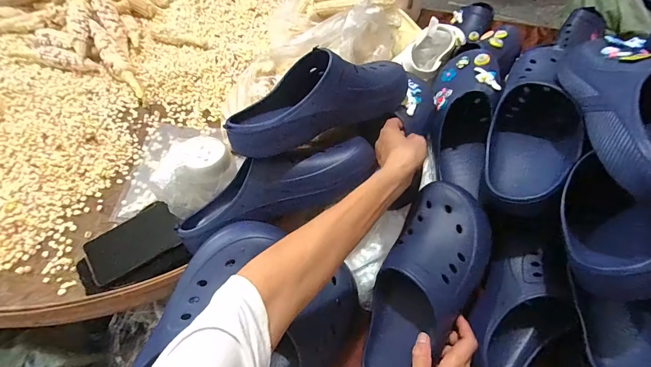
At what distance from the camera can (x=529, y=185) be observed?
1.424ft

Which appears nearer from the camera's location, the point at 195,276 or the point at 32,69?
the point at 195,276

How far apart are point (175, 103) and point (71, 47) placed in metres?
0.280

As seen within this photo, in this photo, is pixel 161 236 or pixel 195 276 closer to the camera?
pixel 195 276

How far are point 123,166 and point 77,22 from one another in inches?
16.03

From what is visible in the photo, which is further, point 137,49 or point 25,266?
point 137,49

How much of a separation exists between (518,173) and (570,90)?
0.381 ft

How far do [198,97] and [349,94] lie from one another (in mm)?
474

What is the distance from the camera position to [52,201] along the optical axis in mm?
603

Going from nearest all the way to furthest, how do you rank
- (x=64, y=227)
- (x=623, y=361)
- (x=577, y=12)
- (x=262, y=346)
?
(x=262, y=346)
(x=623, y=361)
(x=64, y=227)
(x=577, y=12)

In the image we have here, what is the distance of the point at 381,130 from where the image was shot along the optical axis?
1.551ft

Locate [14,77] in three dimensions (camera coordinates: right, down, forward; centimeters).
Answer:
(-73.9, -25.2, 80.8)

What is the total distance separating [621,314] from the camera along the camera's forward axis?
406mm

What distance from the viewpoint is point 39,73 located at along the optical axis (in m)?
0.808

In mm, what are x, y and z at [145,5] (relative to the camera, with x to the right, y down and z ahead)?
(-491, -487, 930)

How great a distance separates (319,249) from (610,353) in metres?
0.354

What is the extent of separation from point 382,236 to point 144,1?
908mm

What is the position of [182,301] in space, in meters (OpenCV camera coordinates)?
(-0.171, 0.141, 0.406)

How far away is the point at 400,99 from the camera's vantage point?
51.9 cm

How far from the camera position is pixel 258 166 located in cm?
44.1

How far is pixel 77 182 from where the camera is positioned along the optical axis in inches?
24.70

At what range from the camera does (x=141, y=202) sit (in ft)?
2.025

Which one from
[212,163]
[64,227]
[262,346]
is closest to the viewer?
[262,346]
